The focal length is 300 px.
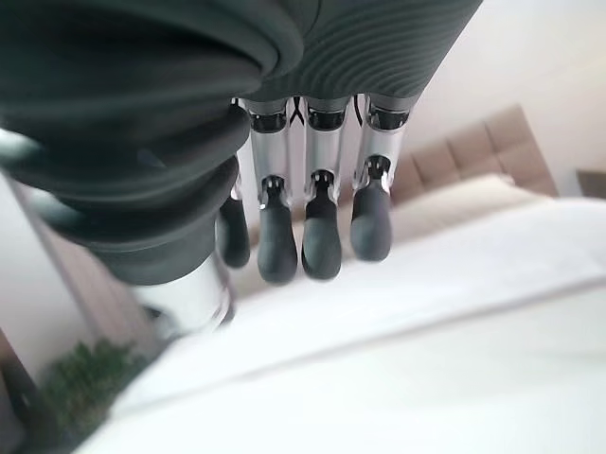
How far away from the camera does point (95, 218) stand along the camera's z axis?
6.5 centimetres

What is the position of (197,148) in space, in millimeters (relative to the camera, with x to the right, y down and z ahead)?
(-19, -19, 64)

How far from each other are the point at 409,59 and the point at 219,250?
0.104 m

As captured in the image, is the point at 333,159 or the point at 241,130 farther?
the point at 333,159

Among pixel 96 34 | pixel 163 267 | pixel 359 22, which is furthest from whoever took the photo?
pixel 163 267

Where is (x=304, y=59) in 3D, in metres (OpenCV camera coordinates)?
(0.004, -0.048, 0.080)

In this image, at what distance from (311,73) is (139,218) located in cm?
6.3

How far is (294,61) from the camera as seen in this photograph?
0.223 ft

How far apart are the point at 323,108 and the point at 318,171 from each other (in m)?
0.034

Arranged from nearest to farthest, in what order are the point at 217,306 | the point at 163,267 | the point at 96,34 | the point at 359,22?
1. the point at 96,34
2. the point at 359,22
3. the point at 163,267
4. the point at 217,306

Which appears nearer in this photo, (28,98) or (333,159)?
(28,98)

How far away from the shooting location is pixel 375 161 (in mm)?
130

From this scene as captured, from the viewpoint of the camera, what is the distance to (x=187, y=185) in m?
0.069

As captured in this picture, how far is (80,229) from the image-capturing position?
0.222ft

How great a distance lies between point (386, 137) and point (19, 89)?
0.114m

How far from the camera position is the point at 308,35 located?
6.9cm

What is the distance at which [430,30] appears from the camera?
68 mm

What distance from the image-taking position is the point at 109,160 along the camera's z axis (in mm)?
55

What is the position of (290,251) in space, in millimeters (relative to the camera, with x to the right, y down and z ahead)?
(1, 5, 127)

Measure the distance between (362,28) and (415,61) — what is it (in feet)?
0.068

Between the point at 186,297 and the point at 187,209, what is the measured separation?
52 mm

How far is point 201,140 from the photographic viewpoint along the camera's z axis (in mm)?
64

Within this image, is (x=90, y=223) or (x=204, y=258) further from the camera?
(x=204, y=258)
